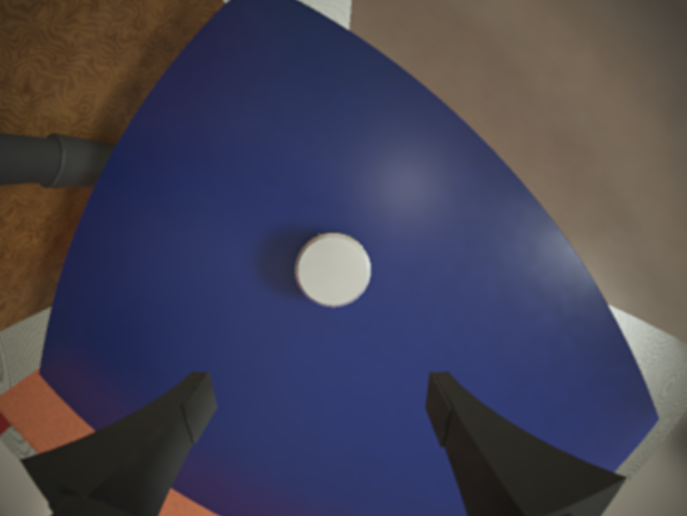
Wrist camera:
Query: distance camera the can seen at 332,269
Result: 34.4 cm
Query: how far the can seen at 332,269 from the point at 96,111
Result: 52.5 cm
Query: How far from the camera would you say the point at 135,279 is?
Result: 37.5 cm
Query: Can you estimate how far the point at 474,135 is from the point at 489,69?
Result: 34.8 cm
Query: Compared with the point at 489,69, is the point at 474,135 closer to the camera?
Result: yes
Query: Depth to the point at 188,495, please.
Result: 45.9 cm
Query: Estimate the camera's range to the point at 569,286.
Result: 39.4 cm
